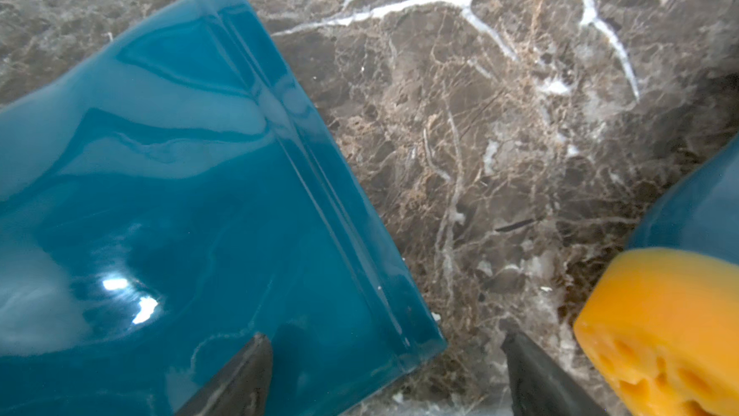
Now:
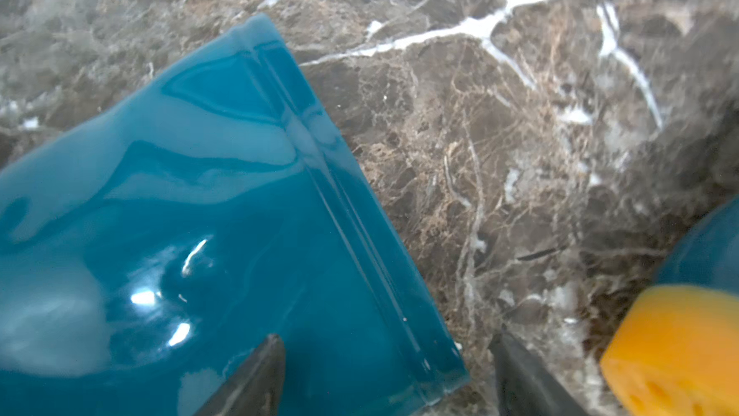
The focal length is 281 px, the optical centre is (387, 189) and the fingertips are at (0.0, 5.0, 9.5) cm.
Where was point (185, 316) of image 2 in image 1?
[156, 294]
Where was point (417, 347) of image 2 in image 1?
[394, 317]
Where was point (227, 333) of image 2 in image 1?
[200, 313]
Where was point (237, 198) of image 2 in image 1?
[206, 172]
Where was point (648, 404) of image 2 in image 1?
[617, 362]
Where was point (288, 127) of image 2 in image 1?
[259, 98]
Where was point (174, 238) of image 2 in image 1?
[139, 215]
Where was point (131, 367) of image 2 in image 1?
[97, 344]
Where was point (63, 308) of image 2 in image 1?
[21, 288]
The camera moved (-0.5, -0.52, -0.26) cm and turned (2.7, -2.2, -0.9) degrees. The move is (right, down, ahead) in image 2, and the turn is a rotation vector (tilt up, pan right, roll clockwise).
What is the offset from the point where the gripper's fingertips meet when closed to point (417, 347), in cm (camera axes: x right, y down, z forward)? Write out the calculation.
In image 1: (394, 317)
Lens distortion: small
With the camera's turn undone = (394, 317) rotated by (-2.7, 2.2, 0.9) degrees = (403, 334)
Disparity in x = 403 − 417 = -14 px
Pixels from centre = 403 − 387 = 16 px
Depth = (focal length × move right − pixels from centre × move ahead) / disparity = (281 × (-0.5) − 16 × (-0.26)) / (-14) = (-140.5 − (-4.16)) / (-14) = -136.34 / (-14) = 9.7 cm
Right of the camera ≈ 1.1 cm
Down from the camera ≈ 5.1 cm
From the fingertips = (right, down, depth) − fingertips = (1.1, 5.1, 9.7) − (0.0, 5.0, 9.5) = (1.1, 0.1, 0.2) cm
Between the fingers? yes
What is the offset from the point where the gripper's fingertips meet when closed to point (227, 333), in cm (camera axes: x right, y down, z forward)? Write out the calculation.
In image 1: (200, 313)
Lens distortion: small
With the camera's turn undone = (200, 313) rotated by (-2.7, 2.2, 0.9) degrees = (209, 323)
Disparity in x = 209 − 227 = -18 px
Pixels from centre = 209 − 387 = -178 px
Depth = (focal length × move right − pixels from centre × move ahead) / disparity = (281 × (-0.5) − (-178) × (-0.26)) / (-18) = (-140.5 − 46.28) / (-18) = -186.78 / (-18) = 10.4 cm
Right of the camera ≈ -5.9 cm
Down from the camera ≈ 4.9 cm
From the fingertips = (right, down, depth) − fingertips = (-5.9, 4.9, 10.4) − (0.0, 5.0, 9.5) = (-5.9, -0.1, 0.9) cm
Between the fingers? no
